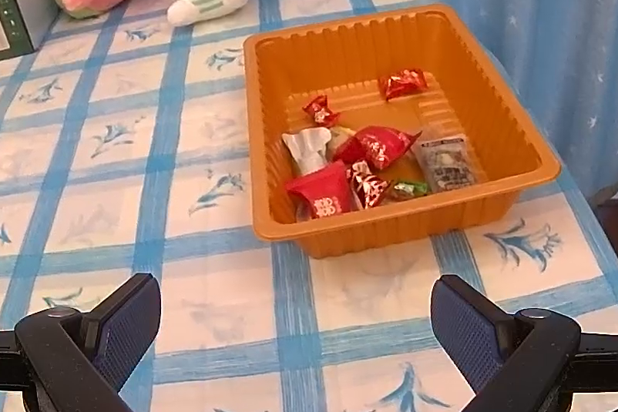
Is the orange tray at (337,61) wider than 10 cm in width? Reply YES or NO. YES
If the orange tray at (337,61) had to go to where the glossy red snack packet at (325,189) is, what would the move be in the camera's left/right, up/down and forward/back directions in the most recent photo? 2.0 cm left / 12.0 cm down / 14.9 cm back
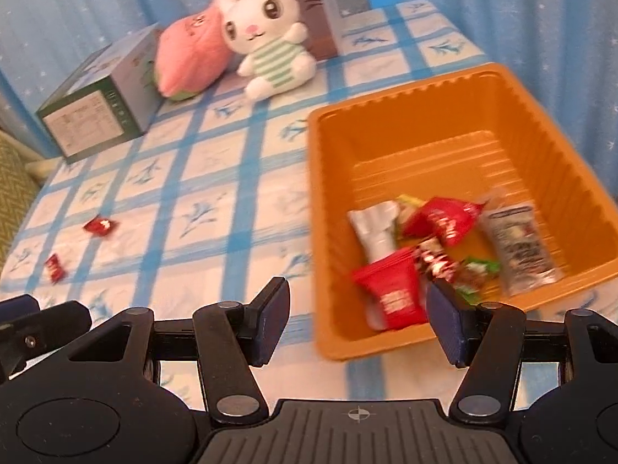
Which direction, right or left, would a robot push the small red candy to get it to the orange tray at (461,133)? right
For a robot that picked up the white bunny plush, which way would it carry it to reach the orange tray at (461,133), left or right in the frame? right
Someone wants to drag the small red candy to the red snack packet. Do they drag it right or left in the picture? right
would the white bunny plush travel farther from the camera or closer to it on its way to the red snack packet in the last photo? closer
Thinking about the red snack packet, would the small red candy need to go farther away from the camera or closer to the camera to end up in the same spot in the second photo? closer
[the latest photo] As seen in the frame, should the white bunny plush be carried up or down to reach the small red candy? down
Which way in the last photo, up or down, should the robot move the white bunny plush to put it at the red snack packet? down
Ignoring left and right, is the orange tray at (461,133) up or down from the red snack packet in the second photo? up
